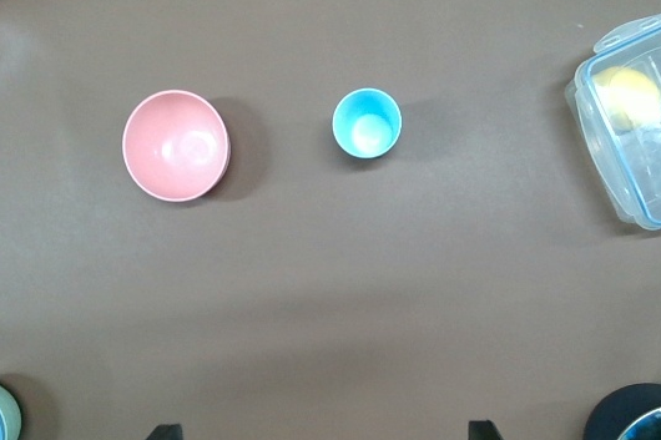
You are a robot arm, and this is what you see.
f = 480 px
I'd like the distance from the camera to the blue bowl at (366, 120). 0.603 m
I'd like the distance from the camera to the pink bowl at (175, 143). 0.624 m
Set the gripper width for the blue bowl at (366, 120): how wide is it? 0.079 m
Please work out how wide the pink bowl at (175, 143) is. 0.129 m
